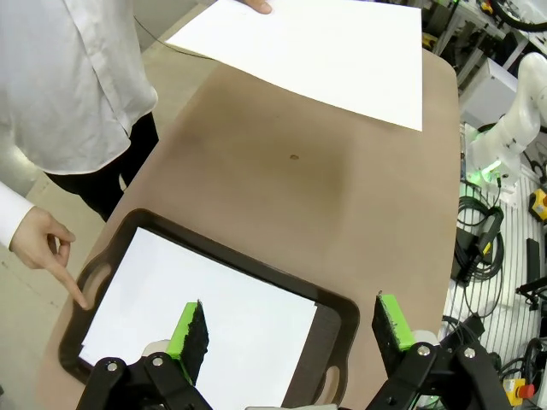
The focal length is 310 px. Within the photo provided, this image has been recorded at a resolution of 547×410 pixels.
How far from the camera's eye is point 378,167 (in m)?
0.58

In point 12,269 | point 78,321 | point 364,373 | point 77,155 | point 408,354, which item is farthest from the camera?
point 12,269

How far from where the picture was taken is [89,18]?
304 mm

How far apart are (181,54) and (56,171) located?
1.66 metres

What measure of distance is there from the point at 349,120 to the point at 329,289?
355mm

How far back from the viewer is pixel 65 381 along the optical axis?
1.139ft

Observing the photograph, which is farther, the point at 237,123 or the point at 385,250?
the point at 237,123

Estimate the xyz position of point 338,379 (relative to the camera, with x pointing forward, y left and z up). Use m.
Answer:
(0.414, -0.093, -0.244)

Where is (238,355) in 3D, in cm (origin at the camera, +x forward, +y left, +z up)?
(41.2, 5.5, -19.9)

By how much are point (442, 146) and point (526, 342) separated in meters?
0.62

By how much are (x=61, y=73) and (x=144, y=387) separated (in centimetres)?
45.4

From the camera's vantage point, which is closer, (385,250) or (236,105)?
(385,250)

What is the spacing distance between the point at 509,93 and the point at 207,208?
220.5 centimetres

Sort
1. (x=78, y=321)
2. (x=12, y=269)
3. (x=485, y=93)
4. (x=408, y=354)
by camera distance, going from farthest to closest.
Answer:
(x=485, y=93)
(x=12, y=269)
(x=78, y=321)
(x=408, y=354)

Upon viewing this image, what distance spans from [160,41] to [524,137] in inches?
85.56

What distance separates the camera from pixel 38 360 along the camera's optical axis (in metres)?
1.02

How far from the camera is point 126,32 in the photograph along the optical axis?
1.327ft

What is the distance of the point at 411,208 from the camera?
0.56 m

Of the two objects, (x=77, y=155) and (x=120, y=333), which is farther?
(x=77, y=155)

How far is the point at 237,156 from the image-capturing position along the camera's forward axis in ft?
1.76

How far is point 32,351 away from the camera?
1027 mm

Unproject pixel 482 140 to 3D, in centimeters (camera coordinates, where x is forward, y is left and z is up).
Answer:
(75.9, -61.4, 23.1)

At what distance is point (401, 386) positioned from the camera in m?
0.08
